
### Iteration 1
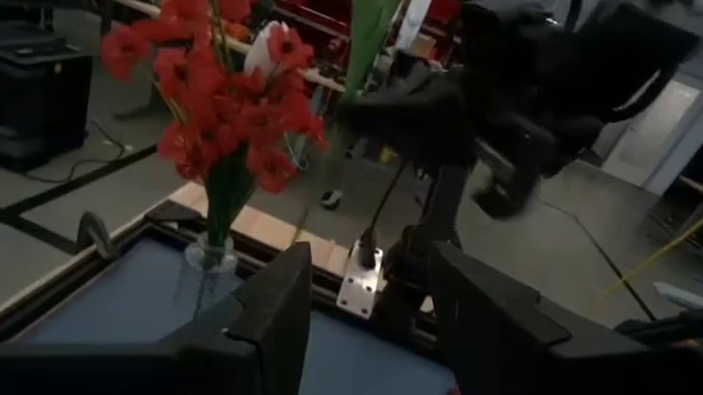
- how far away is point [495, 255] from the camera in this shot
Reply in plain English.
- Roughly 3.10 m.

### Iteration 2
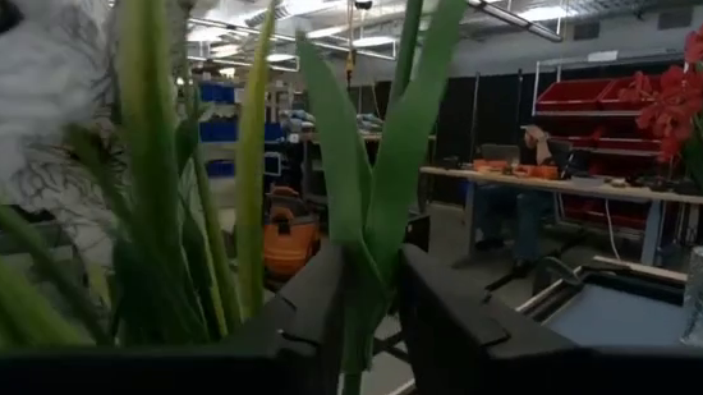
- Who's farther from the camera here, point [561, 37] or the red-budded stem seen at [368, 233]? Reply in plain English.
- It's point [561, 37].
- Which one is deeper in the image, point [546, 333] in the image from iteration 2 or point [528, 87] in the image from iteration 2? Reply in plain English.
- I'd go with point [528, 87] in the image from iteration 2.

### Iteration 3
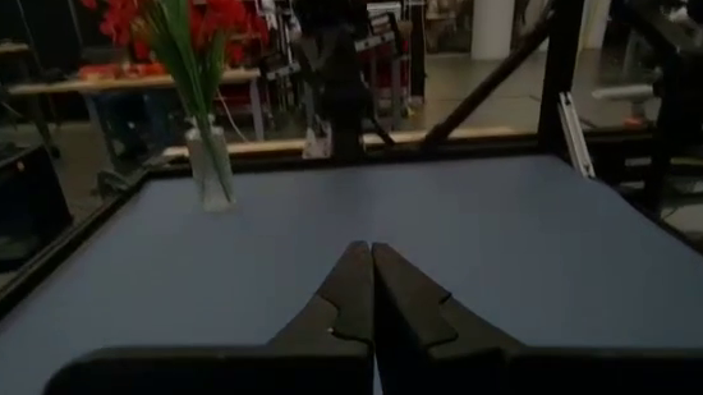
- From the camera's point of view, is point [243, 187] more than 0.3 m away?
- yes
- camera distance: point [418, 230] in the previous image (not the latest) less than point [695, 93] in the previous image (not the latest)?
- no
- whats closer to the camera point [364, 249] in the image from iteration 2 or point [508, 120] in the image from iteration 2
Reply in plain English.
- It's point [364, 249] in the image from iteration 2.
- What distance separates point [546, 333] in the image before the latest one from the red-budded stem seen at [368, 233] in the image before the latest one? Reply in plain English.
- Around 0.05 m, point to point.
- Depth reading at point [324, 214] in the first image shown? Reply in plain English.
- 2.64 m from the camera.
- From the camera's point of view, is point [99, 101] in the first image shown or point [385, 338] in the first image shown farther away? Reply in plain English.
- Looks like point [99, 101] in the first image shown.
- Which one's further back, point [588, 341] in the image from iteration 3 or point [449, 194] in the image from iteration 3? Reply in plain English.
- My answer is point [449, 194] in the image from iteration 3.
